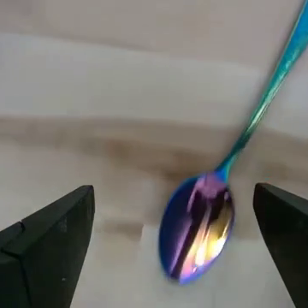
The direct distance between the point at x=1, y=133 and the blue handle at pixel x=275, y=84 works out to 15.1 centimetres.
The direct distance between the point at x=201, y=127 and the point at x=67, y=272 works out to 9.7 centimetres.
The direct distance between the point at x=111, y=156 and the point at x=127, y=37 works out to 6.3 centimetres.
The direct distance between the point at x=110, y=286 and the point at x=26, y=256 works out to 12.3 centimetres.
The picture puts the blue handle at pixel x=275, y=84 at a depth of 14.2 centimetres.
